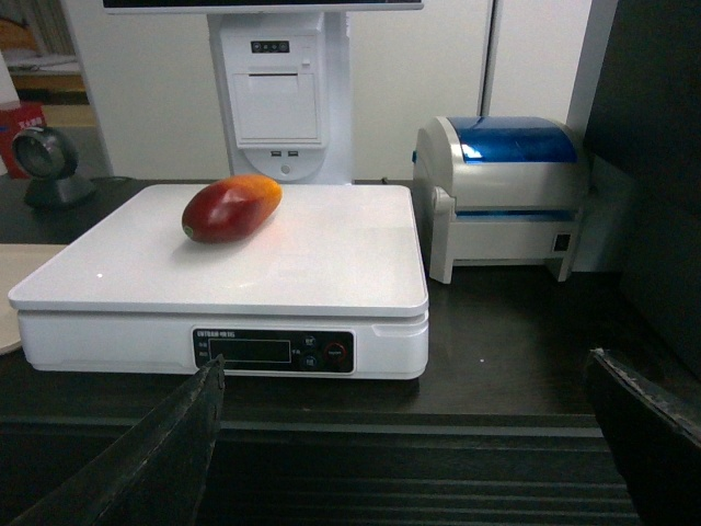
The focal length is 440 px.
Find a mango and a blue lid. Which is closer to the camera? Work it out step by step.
Mango: pixel (227, 210), depth ≈ 41.5 cm
Blue lid: pixel (502, 145), depth ≈ 48.5 cm
Comparison: 41.5 < 48.5
Answer: mango
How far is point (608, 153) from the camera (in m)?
0.448
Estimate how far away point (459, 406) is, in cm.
37.9
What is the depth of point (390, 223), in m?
0.488
